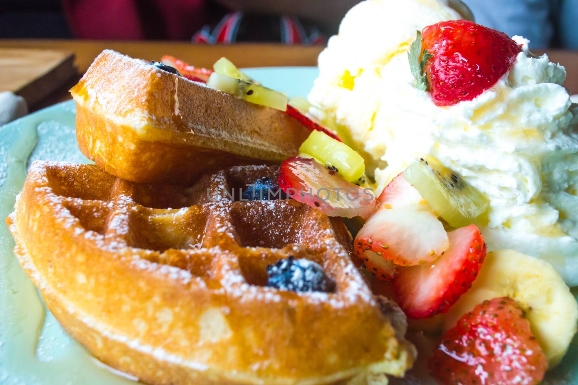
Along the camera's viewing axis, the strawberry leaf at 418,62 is 7.6 in out.
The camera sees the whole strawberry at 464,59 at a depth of 7.2 in.
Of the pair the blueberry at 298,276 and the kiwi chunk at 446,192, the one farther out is the kiwi chunk.
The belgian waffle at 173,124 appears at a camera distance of 7.0 in.
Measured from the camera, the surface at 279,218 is 7.1 in away.
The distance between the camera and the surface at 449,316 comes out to 6.7 in.
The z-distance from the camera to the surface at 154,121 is 6.9 in.
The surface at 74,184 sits 7.4 in from the camera.
